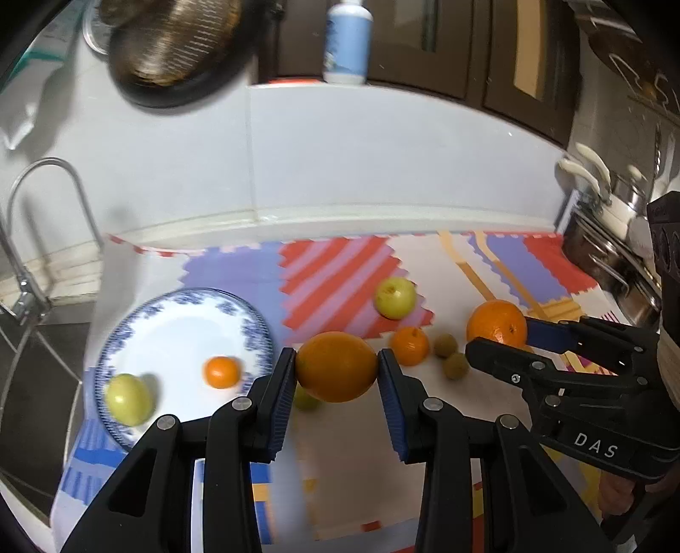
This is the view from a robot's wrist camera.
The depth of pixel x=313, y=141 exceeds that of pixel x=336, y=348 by 21.1 cm.
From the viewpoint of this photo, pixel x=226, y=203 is 35.3 cm away.
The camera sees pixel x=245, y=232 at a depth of 37.5 cm.
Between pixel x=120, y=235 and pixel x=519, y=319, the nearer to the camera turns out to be pixel x=519, y=319.
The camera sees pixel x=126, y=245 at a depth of 28.5 cm.
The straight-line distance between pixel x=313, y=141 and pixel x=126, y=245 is 30.8 cm.
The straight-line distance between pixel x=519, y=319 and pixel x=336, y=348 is 11.7 cm.
